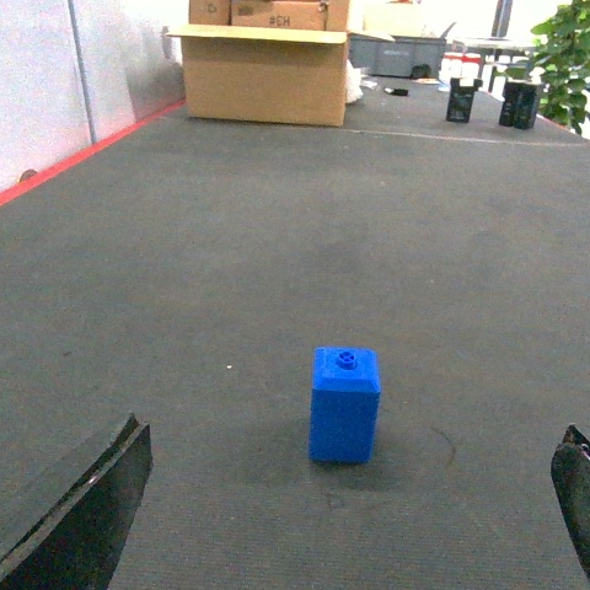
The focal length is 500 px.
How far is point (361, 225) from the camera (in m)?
0.76
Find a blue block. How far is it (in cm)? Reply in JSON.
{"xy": [347, 381], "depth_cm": 32.2}
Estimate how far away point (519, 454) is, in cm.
36.6
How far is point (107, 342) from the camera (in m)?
0.47
